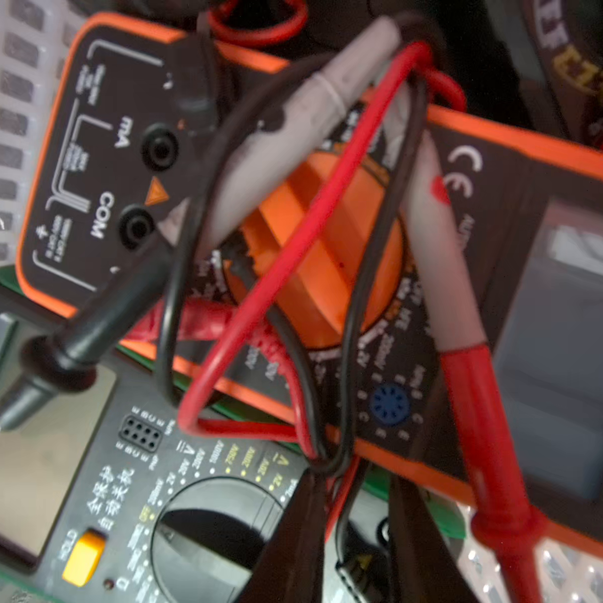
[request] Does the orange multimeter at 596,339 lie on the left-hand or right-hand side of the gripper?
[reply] right
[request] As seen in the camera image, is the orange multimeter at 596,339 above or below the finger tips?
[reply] above
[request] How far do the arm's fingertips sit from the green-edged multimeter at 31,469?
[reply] 103 mm
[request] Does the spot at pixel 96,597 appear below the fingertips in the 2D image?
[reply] yes
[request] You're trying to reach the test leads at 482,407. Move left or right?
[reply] right
